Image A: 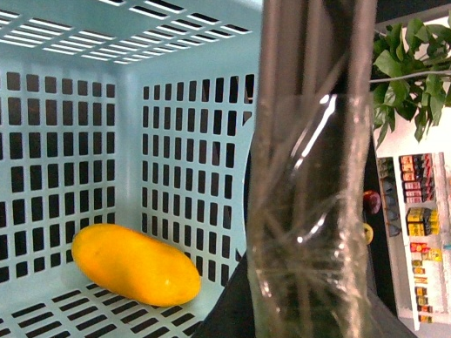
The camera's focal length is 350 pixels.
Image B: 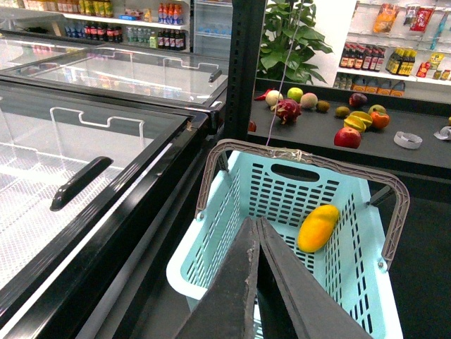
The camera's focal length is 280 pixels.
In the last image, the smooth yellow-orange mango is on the right.
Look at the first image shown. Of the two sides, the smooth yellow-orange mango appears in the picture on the left.
